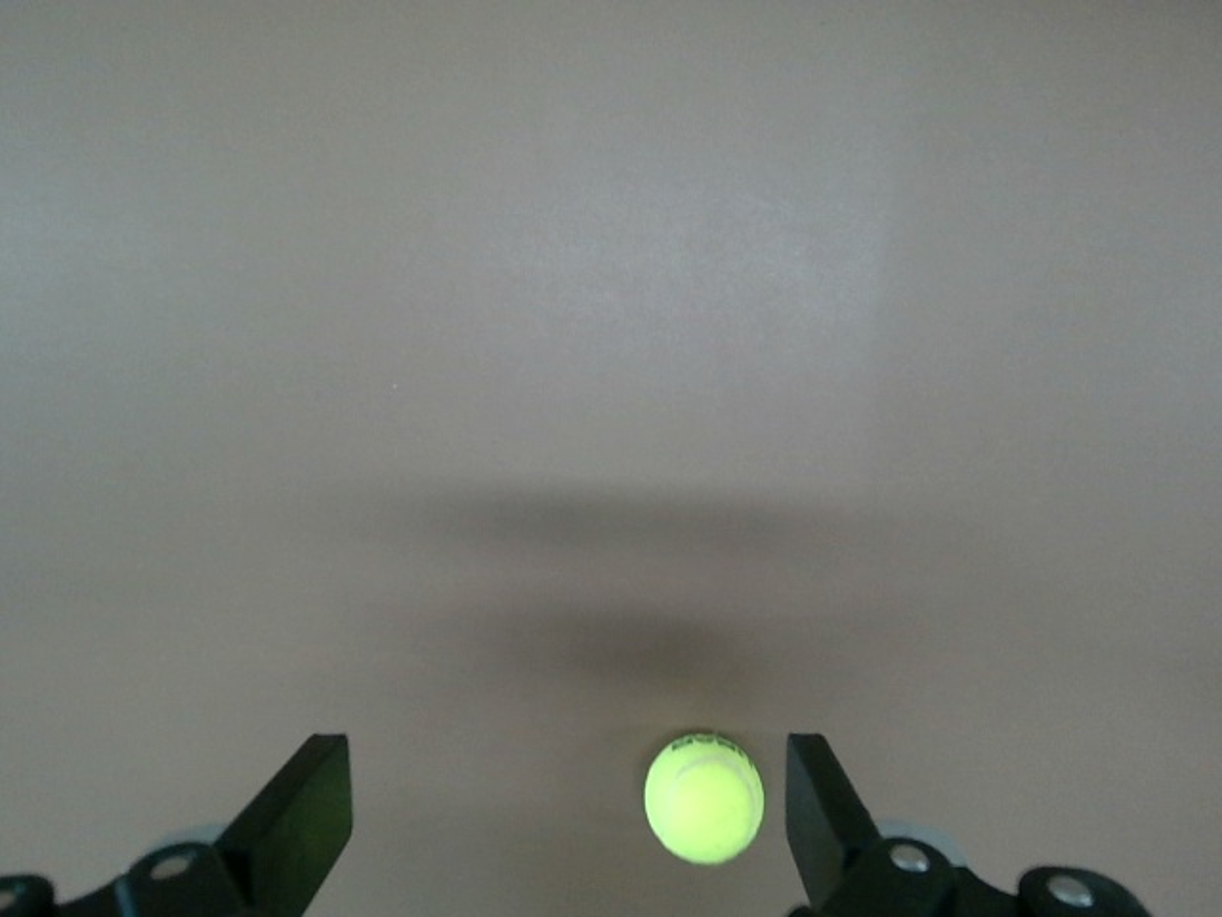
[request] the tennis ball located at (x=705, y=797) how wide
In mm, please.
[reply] Around 65 millimeters, I'd say.
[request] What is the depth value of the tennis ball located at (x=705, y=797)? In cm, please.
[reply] Around 39.0 centimeters.
